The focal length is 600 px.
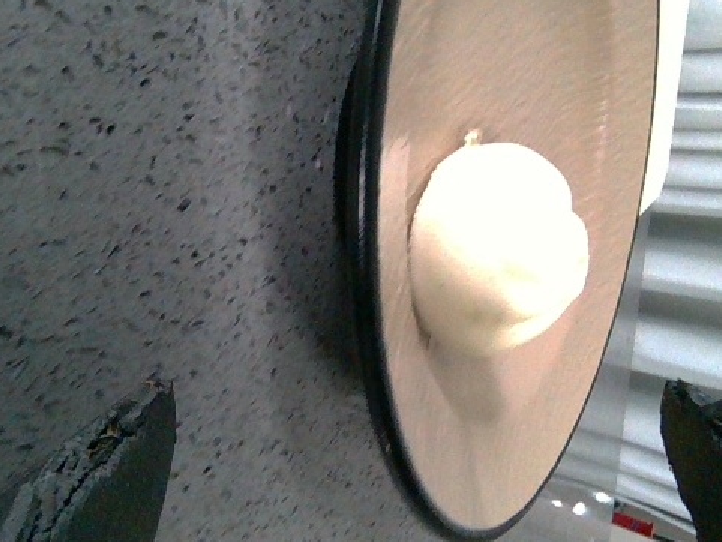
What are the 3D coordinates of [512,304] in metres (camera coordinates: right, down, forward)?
(0.035, 0.008, 0.137)

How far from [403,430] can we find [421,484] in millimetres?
16

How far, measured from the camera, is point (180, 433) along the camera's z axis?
0.13 m

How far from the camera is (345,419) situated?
0.603 feet

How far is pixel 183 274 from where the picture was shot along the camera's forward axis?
0.407 ft

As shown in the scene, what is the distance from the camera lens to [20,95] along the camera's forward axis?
0.09 metres

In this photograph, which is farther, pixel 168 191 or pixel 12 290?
pixel 168 191

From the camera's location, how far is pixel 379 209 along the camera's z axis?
9.3cm

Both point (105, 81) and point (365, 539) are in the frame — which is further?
point (365, 539)

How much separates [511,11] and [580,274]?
0.295 feet

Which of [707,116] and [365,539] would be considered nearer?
[365,539]

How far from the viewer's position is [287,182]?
0.14 m

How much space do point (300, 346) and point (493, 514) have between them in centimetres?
7.0

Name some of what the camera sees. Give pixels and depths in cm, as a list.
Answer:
- plate (523,47): 19.8 cm

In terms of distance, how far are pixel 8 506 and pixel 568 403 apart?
20.1 cm

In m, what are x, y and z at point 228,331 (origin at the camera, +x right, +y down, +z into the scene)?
(-0.030, 0.014, 0.137)

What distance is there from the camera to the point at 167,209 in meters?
0.12

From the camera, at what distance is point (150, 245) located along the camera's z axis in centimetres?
11.7
